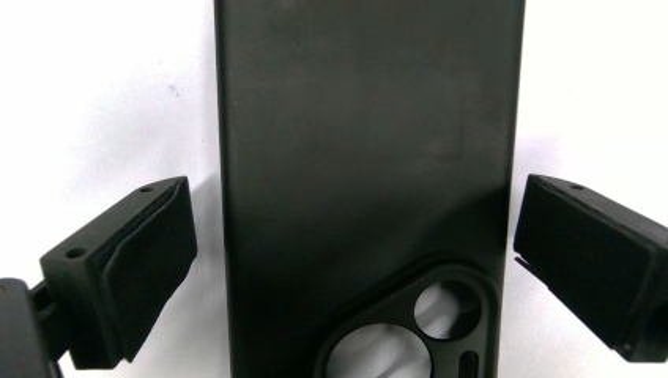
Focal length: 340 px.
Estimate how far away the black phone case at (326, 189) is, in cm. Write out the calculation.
True span ≈ 7.6 cm
Edge pixels: (224, 189), (509, 189)
Apparent span = 509 − 224 = 285 px
Depth = focal length × true span / apparent span = 340 × 7.6 / 285 = 9.1 cm
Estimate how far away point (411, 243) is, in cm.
9.1
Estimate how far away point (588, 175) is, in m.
0.104
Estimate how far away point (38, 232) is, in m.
0.101
